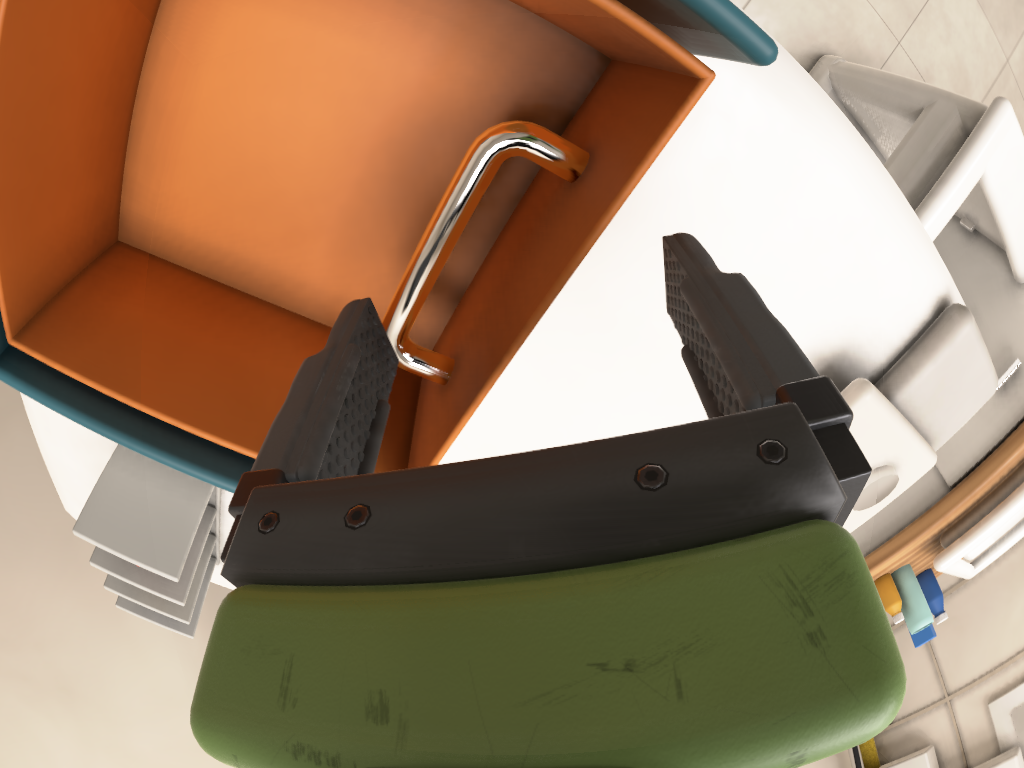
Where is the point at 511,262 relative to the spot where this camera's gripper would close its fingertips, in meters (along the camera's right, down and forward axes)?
(-0.003, -0.019, 0.024)

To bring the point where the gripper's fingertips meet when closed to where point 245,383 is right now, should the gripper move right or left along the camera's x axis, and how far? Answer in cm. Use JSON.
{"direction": "left", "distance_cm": 12.2}

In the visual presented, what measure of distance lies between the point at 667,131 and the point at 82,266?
10.52 inches

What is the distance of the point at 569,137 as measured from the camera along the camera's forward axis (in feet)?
0.558

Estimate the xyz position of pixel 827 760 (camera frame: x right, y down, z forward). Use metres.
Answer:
(1.108, 1.322, 1.013)

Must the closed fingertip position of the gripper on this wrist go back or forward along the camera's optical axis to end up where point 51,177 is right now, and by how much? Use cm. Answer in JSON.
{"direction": "back", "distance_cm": 3.7}

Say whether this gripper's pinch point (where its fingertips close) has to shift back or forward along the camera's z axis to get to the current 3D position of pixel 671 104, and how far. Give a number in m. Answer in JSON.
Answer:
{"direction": "back", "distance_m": 0.052}

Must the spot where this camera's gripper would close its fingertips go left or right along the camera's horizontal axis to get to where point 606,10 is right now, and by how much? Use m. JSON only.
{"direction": "right", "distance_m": 0.018}

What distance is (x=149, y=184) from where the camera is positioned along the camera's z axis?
0.177 metres

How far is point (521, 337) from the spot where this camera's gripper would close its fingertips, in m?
0.019

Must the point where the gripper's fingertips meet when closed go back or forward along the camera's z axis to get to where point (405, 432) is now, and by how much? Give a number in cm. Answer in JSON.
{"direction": "forward", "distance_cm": 7.0}

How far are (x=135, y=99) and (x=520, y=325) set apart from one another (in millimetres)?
220

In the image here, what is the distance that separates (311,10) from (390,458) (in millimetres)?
200

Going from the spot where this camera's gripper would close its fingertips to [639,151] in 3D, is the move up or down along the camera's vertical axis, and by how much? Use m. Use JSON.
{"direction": "up", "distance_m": 0.032}

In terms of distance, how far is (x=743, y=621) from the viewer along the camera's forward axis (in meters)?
0.042

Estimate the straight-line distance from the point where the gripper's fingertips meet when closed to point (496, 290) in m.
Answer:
0.031

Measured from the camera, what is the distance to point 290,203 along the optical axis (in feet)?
0.642

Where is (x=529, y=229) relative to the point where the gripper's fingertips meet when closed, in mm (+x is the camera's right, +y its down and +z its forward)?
(4, -31, 19)

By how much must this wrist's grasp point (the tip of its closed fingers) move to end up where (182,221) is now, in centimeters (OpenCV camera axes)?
(-17.4, -5.7, 4.2)

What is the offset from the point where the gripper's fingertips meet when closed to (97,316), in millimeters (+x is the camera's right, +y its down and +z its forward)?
(-197, -5, 9)
